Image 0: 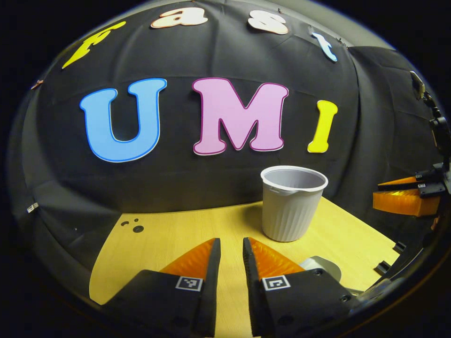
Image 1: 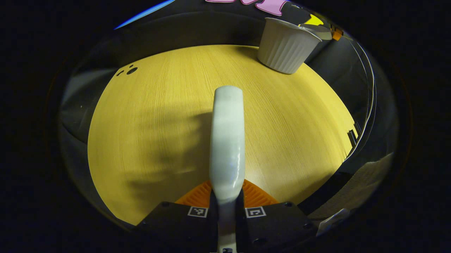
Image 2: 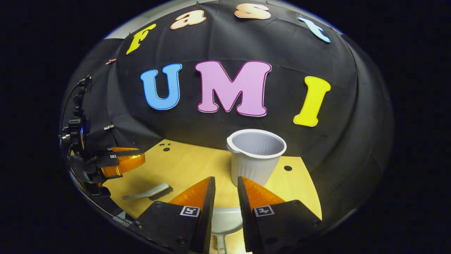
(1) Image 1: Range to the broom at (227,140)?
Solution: 11.1 centimetres
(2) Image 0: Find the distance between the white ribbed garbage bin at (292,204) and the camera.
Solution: 39.9 centimetres
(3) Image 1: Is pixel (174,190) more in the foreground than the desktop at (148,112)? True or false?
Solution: true
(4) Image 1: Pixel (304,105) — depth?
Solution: 27.7 centimetres
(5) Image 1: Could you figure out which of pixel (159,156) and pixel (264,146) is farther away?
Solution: pixel (264,146)
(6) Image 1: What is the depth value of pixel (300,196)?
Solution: 16.6 centimetres
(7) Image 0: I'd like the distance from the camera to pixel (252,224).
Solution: 58.0 centimetres
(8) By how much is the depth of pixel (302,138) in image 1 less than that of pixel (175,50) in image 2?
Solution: 19.5 centimetres
